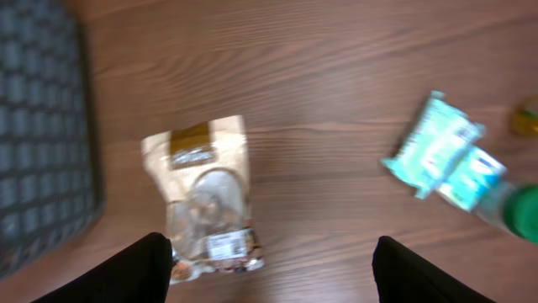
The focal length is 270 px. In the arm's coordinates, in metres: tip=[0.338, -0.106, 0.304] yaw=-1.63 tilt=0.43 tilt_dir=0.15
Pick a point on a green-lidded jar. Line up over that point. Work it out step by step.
Green-lidded jar: pixel (507, 209)
Going straight down, the gripper lands at: (288, 168)
Gap right in the image: about 0.254 m
Gap up in the image: about -0.035 m
Image right, in the arm's axes = (cos(yaw), sin(yaw)) = (cos(-1.63), sin(-1.63)) = (-0.059, -0.998)
Image up, in the arm's axes = (-sin(yaw), cos(yaw)) = (0.998, -0.059)
Move = gap right * image right + gap up * image up = 0.254 * (-0.059, -0.998) + (-0.035) * (0.998, -0.059) = (-0.050, -0.251) m
Target = tip + move = (0.338, -0.106) + (-0.050, -0.251) = (0.288, -0.357) m
Distance to move = sqrt((-0.050)^2 + (-0.251)^2) = 0.256 m
Already lined up (within 0.02 m)? 0.256 >= 0.02, so no
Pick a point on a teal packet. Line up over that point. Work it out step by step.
Teal packet: pixel (443, 135)
Going straight down, the gripper lands at: (288, 168)
Gap right in the image: about 0.203 m
Gap up in the image: about 0.051 m
Image right, in the arm's axes = (cos(yaw), sin(yaw)) = (cos(-1.63), sin(-1.63)) = (-0.059, -0.998)
Image up, in the arm's axes = (-sin(yaw), cos(yaw)) = (0.998, -0.059)
Move = gap right * image right + gap up * image up = 0.203 * (-0.059, -0.998) + 0.051 * (0.998, -0.059) = (0.039, -0.206) m
Target = tip + move = (0.338, -0.106) + (0.039, -0.206) = (0.377, -0.312) m
Distance to move = sqrt(0.039^2 + (-0.206)^2) = 0.210 m
Already lined up (within 0.02 m)? 0.210 >= 0.02, so no
